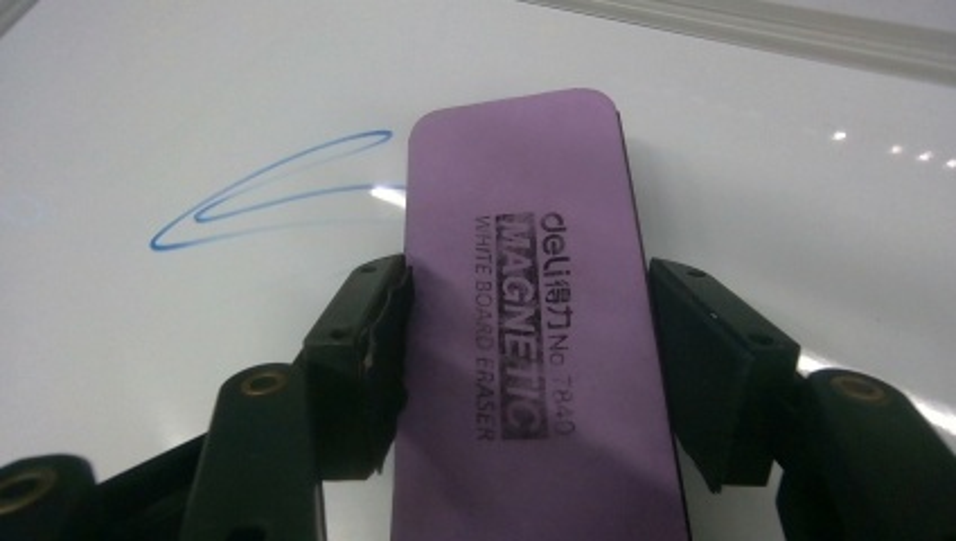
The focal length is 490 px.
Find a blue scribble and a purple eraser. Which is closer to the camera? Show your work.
Blue scribble: at (330, 152), depth ≈ 16.0 cm
Purple eraser: at (535, 460), depth ≈ 7.7 cm
Compare the depths: 7.7 < 16.0
Closer to the camera: purple eraser
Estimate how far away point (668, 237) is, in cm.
13.0
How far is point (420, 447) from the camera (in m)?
0.081
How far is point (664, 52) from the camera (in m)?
0.152
